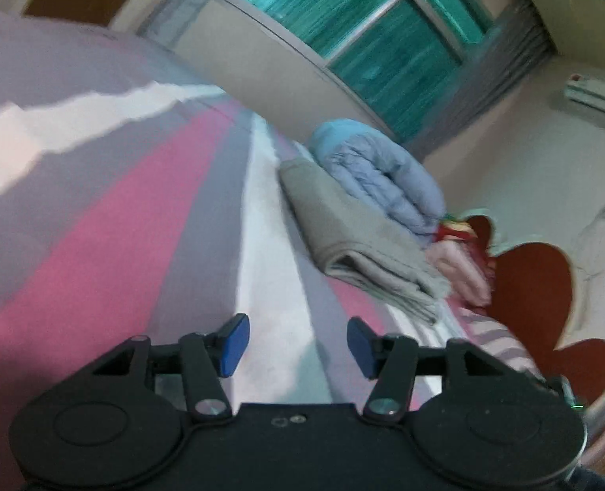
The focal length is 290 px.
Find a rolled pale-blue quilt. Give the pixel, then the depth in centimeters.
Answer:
(380, 175), 94.0 centimeters

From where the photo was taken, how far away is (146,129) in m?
0.22

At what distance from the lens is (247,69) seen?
53.28 inches

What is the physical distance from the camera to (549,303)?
95.2 centimetres

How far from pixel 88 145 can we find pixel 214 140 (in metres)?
0.21

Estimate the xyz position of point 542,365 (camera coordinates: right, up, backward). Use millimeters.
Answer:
(1002, -495, -844)

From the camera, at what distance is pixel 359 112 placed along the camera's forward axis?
5.295ft

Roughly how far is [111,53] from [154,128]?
11.38 inches

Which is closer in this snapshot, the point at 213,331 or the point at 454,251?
the point at 213,331

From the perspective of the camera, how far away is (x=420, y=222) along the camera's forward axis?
1.03 m

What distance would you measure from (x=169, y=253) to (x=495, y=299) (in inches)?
58.31

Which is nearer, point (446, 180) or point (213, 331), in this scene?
point (213, 331)

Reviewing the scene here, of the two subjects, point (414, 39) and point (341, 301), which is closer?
point (341, 301)

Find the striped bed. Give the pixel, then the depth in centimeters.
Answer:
(147, 230), 13.0 centimeters

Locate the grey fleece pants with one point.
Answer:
(357,230)

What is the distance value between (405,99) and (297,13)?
2.839 feet

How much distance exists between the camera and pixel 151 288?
107mm

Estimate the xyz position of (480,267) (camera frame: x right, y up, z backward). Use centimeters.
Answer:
(78.4, -9.2, -113.0)

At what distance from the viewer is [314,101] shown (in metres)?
1.53

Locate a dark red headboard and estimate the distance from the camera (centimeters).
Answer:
[534, 293], 103.6 centimeters

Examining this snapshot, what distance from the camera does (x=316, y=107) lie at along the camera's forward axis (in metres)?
1.55
